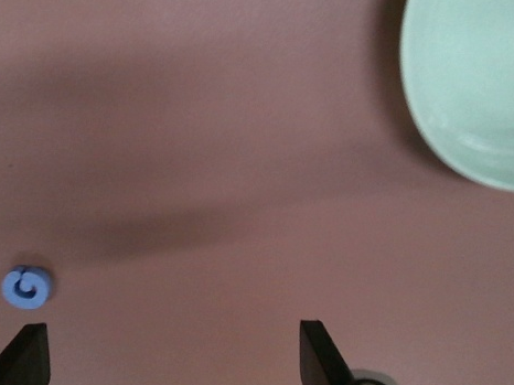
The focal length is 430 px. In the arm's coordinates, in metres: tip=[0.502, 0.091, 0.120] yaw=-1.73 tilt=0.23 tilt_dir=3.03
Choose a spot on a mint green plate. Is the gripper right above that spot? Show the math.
Mint green plate: at (478, 22)
Going straight down, the gripper lands at: (181, 199)
Gap right in the picture ~ 0.176 m
Gap up in the picture ~ 0.109 m
Picture right, in the arm's axes = (cos(yaw), sin(yaw)) = (cos(-1.73), sin(-1.73)) = (-0.159, -0.987)
Picture up, in the arm's axes = (-sin(yaw), cos(yaw)) = (0.987, -0.159)
Move = gap right * picture right + gap up * picture up = 0.176 * (-0.159, -0.987) + 0.109 * (0.987, -0.159) = (0.080, -0.191) m
Goal = tip + move = (0.502, 0.091) + (0.080, -0.191) = (0.582, -0.100) m
Length of the move = sqrt(0.080**2 + (-0.191)**2) = 0.207 m
Lined up (within 0.02 m)? 0.207 >= 0.02, so no
